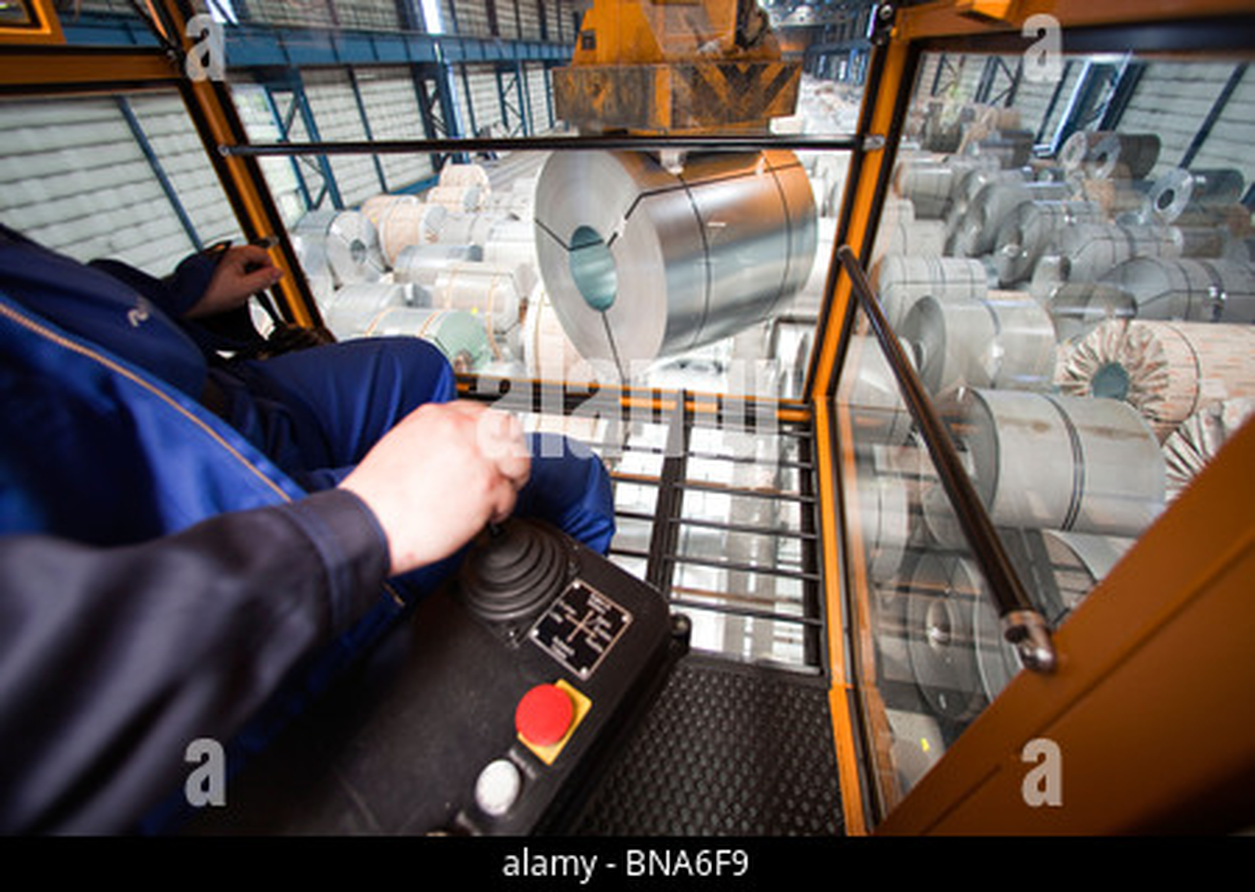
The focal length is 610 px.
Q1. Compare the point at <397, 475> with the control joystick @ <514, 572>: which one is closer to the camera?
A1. the point at <397, 475>

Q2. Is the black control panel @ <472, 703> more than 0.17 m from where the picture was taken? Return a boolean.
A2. true

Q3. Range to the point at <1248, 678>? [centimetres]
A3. 27.4 cm

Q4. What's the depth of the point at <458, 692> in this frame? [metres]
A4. 0.416 m

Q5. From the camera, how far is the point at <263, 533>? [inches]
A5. 12.1 in

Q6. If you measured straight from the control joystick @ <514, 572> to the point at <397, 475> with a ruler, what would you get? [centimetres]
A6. 13.1 cm

